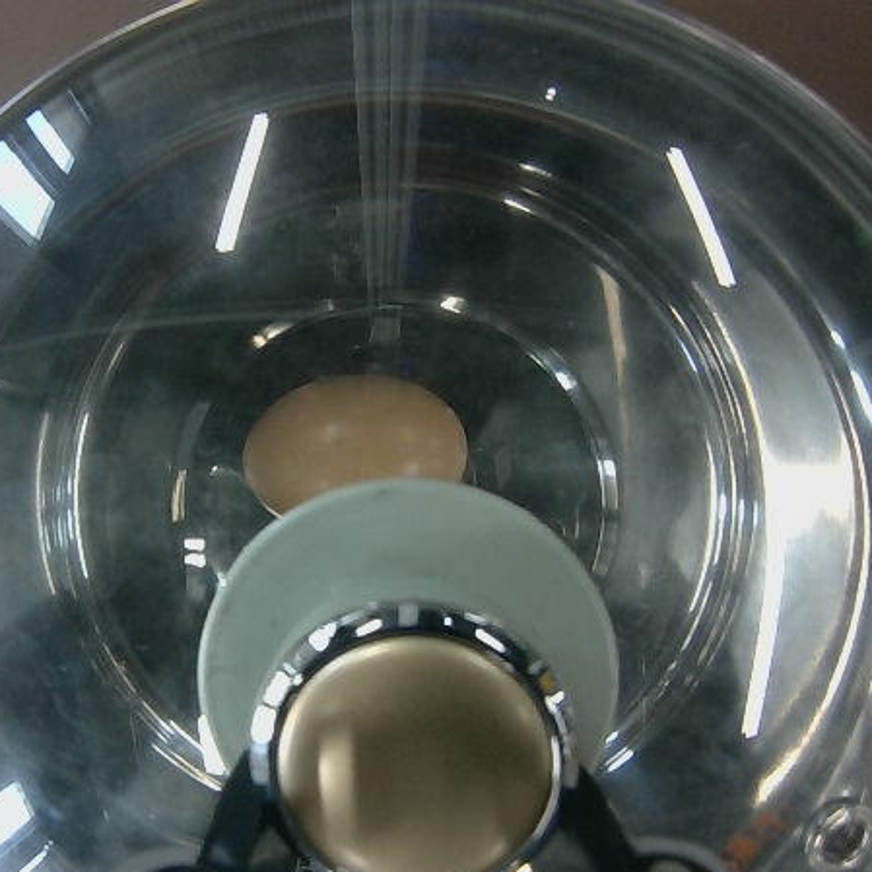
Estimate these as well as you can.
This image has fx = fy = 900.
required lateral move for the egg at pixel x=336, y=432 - Left.
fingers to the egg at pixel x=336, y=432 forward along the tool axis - 10.4 cm.
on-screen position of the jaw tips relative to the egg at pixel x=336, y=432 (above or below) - Below.
